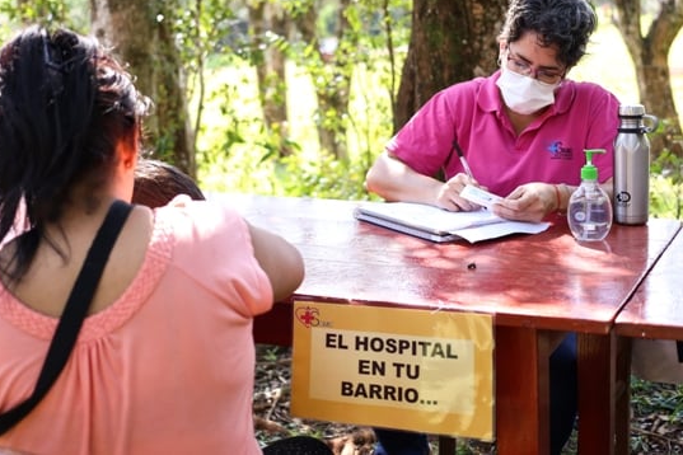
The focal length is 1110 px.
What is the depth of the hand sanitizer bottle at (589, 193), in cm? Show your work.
Opposite edges: (590, 149), (589, 243)
Actual span ≈ 23.5 cm
Span in pixels = √((590 - 589)² + (243 - 149)²) = 94 px
Distance = focal length × actual span / span in pixels = 1110 × 23.5 / 94 = 277.5 cm
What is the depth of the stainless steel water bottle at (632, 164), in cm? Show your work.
Opposite edges: (638, 104), (627, 225)
Actual span ≈ 31.8 cm
Span in pixels = √((638 - 627)² + (225 - 104)²) = 121 px
Distance = focal length × actual span / span in pixels = 1110 × 31.8 / 121 = 291.7 cm
